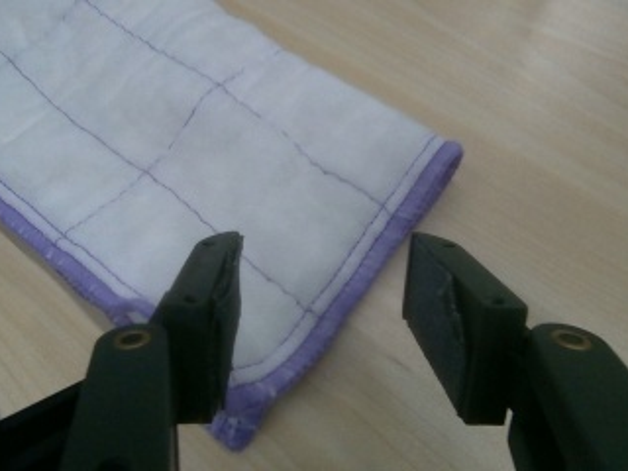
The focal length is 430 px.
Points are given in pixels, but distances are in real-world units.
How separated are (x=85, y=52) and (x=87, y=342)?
141 mm

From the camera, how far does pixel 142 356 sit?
59 millimetres

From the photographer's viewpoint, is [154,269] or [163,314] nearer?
[163,314]

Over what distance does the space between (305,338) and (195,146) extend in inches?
3.59

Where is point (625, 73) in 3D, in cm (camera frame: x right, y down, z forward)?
(13.3, -7.0, 19.2)

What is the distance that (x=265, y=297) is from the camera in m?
0.148

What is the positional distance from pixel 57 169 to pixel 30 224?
0.086 feet

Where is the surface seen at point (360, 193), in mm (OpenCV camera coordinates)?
(17, -16, 166)

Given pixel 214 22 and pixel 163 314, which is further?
pixel 214 22

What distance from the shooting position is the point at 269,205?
16.4 cm

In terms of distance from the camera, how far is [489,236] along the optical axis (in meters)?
0.159

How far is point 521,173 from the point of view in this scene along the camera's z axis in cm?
17.0

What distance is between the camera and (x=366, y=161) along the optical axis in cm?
17.2

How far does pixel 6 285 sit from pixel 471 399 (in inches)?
6.24

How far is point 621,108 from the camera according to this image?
7.23 inches

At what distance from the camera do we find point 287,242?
0.157 m

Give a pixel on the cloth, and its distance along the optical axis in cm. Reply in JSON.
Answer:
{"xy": [163, 148], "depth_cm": 17.4}

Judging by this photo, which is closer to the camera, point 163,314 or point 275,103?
point 163,314
